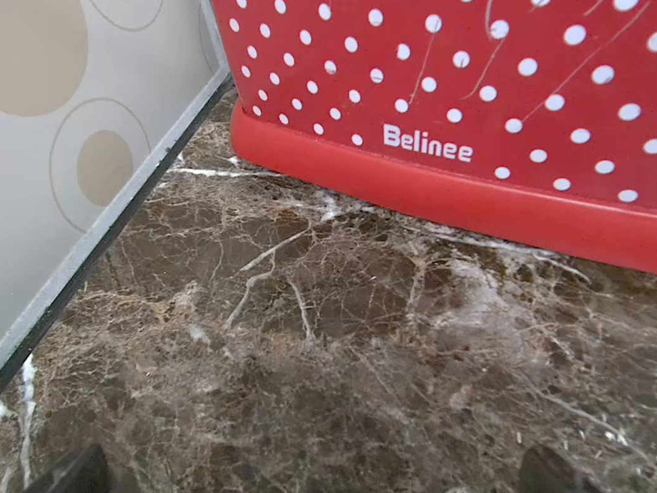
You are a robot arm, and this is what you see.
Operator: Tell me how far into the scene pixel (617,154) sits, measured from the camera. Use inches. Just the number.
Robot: 6.6
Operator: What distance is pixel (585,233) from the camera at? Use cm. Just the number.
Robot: 19.3
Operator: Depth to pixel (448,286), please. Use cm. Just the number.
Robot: 21.6
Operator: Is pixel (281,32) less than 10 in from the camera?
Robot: Yes
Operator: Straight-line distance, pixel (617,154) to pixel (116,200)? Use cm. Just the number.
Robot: 34.0
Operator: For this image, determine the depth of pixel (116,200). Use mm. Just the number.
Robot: 345
